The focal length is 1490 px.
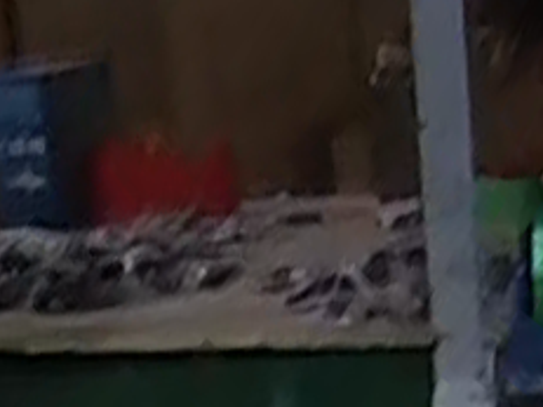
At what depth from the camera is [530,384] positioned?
114.1 cm

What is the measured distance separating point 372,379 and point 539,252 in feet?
1.048

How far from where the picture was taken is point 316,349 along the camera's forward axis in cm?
132.1

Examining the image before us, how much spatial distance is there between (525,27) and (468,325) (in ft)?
0.799

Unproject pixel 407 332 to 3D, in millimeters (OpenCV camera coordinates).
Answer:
(118, 112, 1283)

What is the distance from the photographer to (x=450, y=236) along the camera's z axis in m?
1.194

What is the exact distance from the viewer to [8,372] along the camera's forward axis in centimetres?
145.6

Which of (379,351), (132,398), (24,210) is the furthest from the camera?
(24,210)

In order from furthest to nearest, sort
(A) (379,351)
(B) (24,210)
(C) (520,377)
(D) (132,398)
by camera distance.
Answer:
(B) (24,210) > (D) (132,398) > (A) (379,351) > (C) (520,377)

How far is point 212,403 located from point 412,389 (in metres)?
0.218

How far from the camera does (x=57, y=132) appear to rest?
2087 millimetres

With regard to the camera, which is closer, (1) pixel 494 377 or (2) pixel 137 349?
(1) pixel 494 377

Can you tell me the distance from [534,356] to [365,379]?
0.237 metres

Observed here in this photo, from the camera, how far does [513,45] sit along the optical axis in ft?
3.882

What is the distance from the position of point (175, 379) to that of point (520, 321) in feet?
1.295

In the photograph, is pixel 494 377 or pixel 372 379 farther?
pixel 372 379

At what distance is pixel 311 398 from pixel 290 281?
13.0 cm

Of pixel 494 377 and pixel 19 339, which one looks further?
pixel 19 339

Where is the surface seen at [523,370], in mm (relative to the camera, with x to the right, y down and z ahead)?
(199, 132, 1166)

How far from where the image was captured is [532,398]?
1115mm

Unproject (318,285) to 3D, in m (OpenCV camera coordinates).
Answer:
(0.047, 0.082, 1.485)

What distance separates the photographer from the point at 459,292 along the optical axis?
1204mm

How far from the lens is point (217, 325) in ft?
4.474
